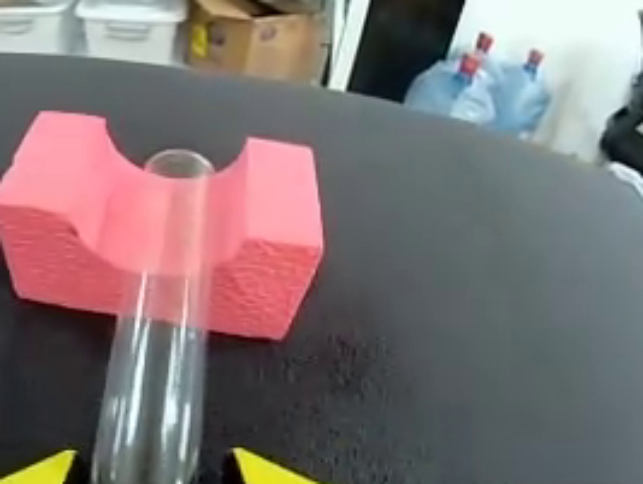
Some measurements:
The pink foam block @ (157,220) lies at a distance from the spot at pixel (20,42) of about 57.3 inches.
Measured from the camera, the pink foam block @ (157,220) is 5.0 inches away.
The image puts the spot at pixel (579,458) at a depth of 5.8 inches.
In camera coordinates, the spot at pixel (340,143) has a depth of 9.3 inches.
In this image, the spot at pixel (20,42) is behind the spot at pixel (169,294) by roughly 42.7 inches.
